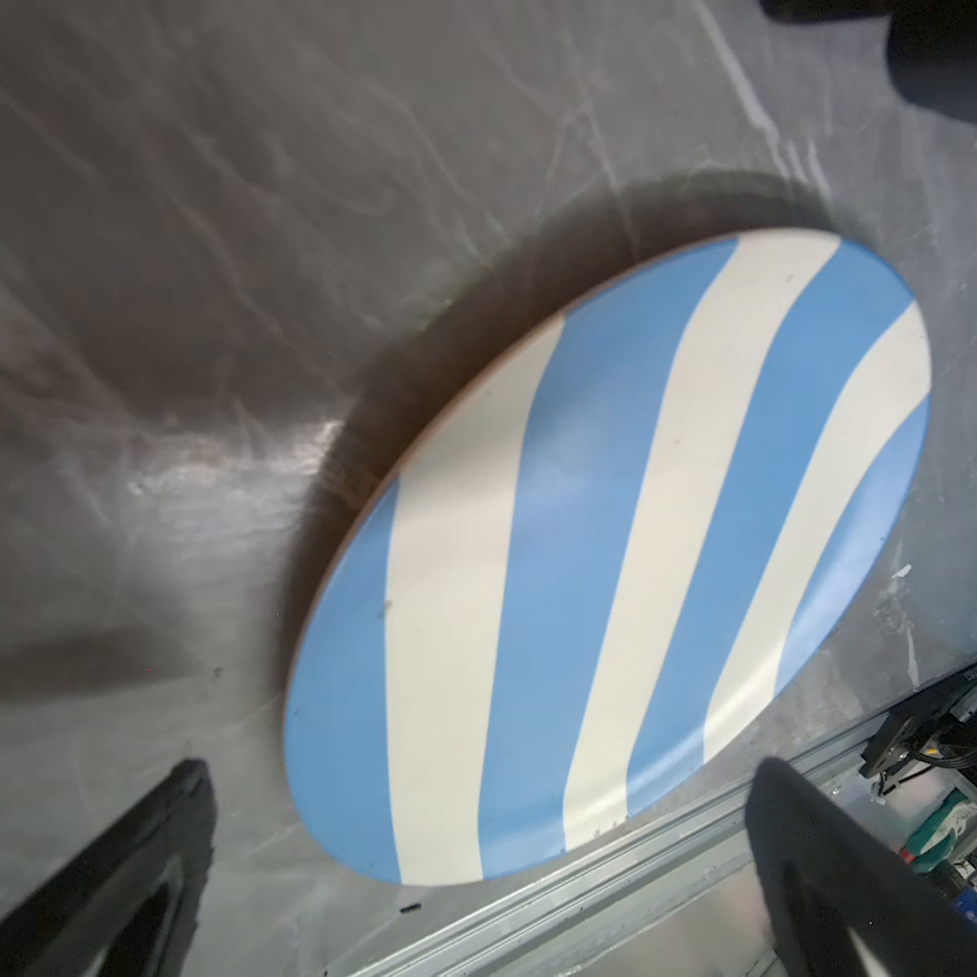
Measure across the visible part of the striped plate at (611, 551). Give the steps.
Real size: about 18.8 cm
Opposite edges: (320, 843), (892, 271)
Size in pixels = sqrt((892 - 320)^2 + (843 - 271)^2) = 809 px
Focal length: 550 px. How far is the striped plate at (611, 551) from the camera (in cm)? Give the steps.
Depth = focal length * real size / size in pixels = 550 * 18.8 / 809 = 12.8 cm
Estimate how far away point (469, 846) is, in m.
0.180
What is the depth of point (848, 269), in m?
0.119
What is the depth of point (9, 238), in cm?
6.6
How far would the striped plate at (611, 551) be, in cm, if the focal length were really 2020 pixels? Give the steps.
Depth = focal length * real size / size in pixels = 2020 * 18.8 / 809 = 46.9 cm
